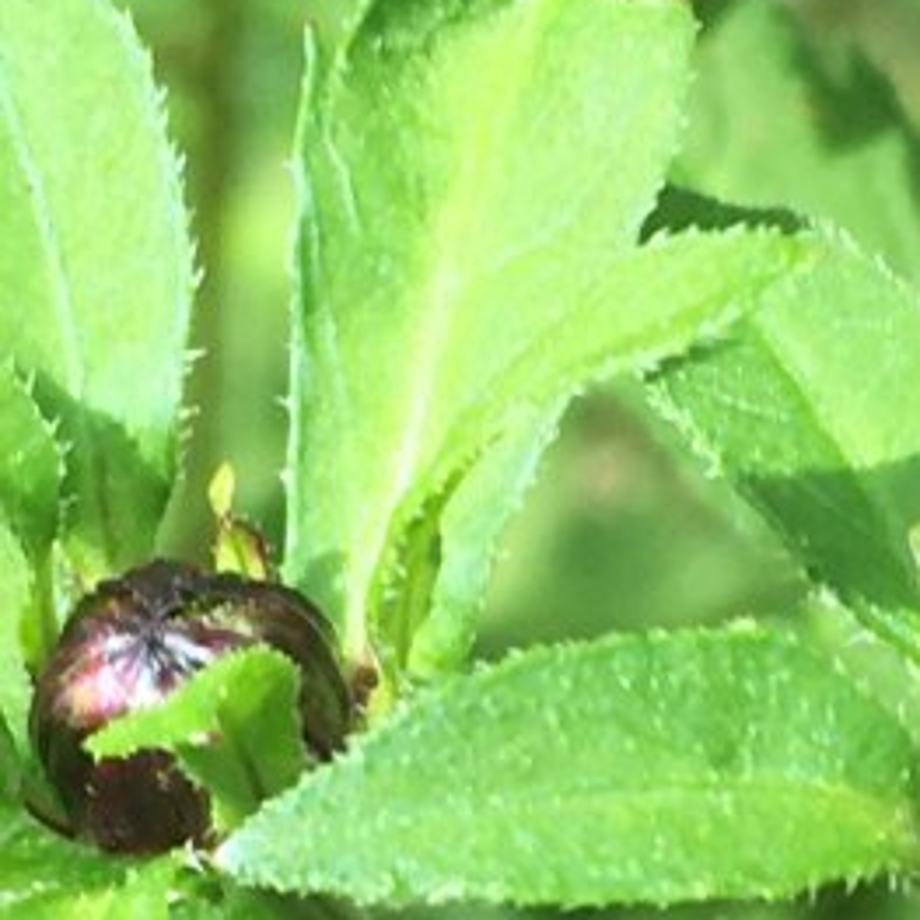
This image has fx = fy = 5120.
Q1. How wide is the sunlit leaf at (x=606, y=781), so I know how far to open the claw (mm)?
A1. Something like 6 millimeters.

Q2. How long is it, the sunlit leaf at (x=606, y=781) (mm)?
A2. My estimate is 17 millimeters.

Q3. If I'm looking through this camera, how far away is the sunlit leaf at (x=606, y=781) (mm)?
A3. Estimated at 126 millimeters.

